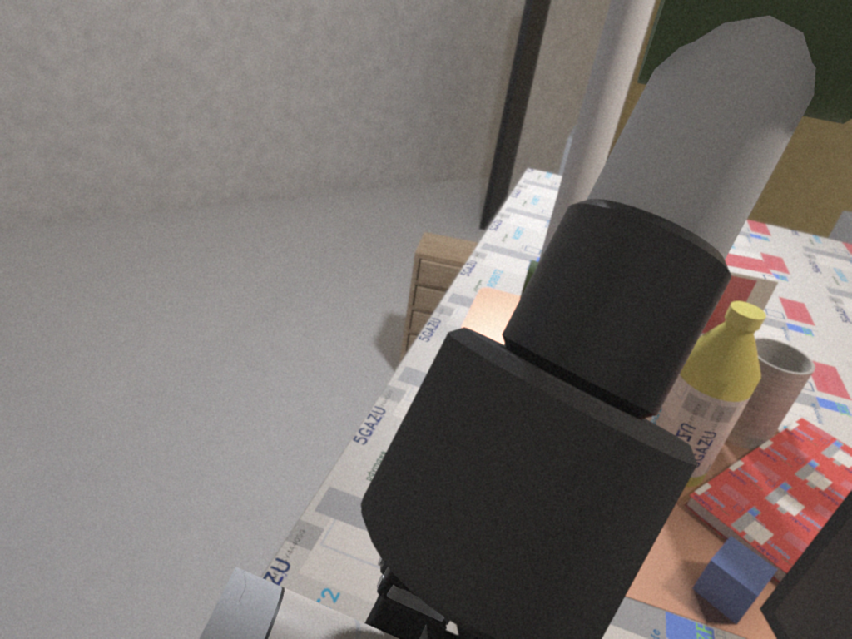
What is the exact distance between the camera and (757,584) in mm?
459

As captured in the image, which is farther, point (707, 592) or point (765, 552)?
point (765, 552)

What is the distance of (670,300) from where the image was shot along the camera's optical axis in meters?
0.139

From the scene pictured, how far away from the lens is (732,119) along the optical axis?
0.461 ft

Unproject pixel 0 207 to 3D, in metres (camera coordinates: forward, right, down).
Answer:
(2.478, -1.807, -0.475)

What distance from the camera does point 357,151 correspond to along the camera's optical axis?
10.955 feet

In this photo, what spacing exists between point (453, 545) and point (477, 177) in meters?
3.998

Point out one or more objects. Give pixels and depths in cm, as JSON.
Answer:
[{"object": "mug", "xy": [771, 392], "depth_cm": 61.5}, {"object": "cube", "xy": [734, 579], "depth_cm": 46.1}]

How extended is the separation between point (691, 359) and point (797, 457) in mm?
213

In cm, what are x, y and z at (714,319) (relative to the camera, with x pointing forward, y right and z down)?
(58.9, 29.1, 0.0)

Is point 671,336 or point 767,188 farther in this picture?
point 767,188

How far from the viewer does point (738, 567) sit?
0.469m

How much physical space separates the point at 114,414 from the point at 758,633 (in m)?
1.713

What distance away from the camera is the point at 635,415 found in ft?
0.487

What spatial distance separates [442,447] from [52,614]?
1.455m

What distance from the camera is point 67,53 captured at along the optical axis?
234.0 cm

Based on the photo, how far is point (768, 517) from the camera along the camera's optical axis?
55.3cm
